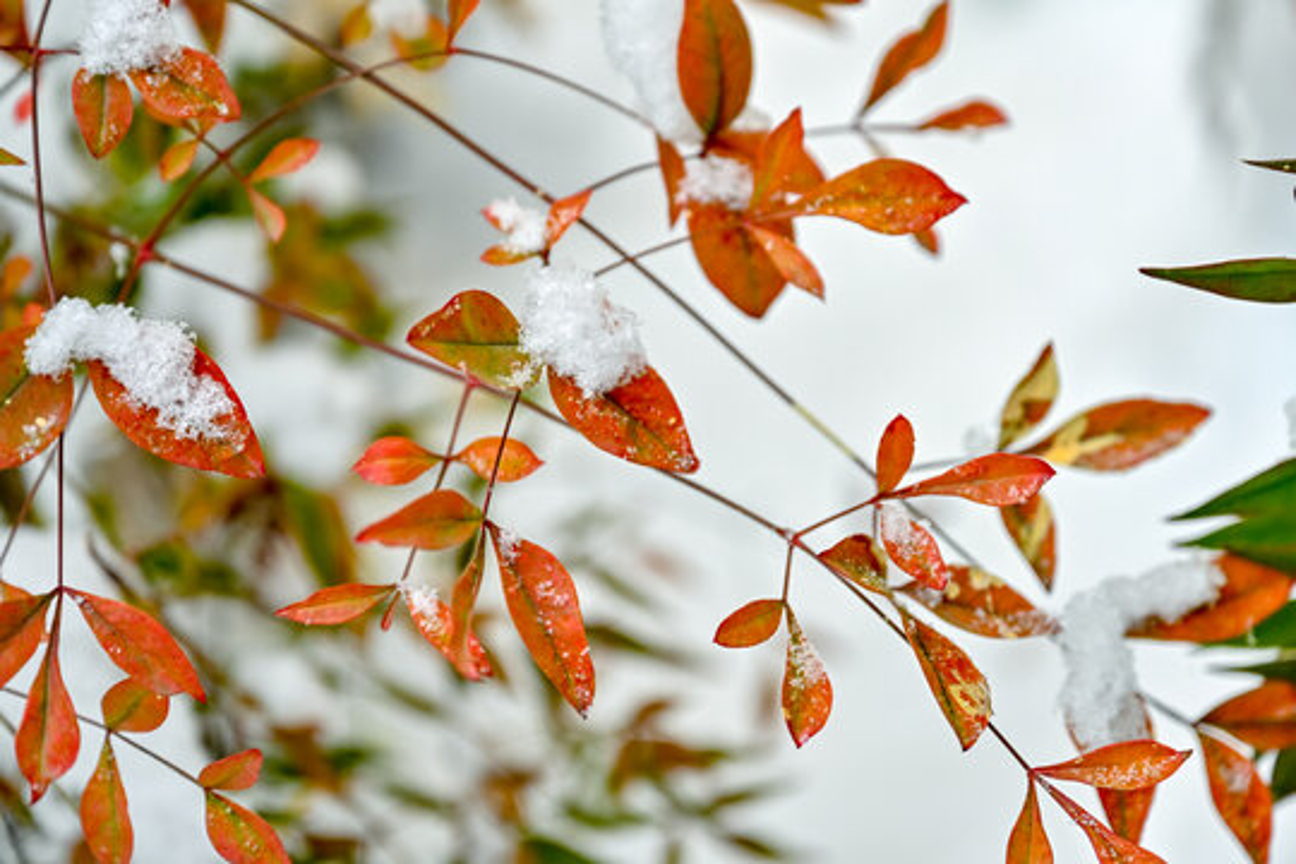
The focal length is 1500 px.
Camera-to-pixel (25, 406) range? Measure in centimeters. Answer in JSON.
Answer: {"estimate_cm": 26.2}
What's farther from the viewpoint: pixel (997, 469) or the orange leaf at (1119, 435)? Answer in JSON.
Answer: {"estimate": "orange leaf at (1119, 435)"}
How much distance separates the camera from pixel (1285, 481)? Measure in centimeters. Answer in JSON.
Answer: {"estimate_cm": 28.9}
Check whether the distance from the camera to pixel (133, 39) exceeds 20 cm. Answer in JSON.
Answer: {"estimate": true}
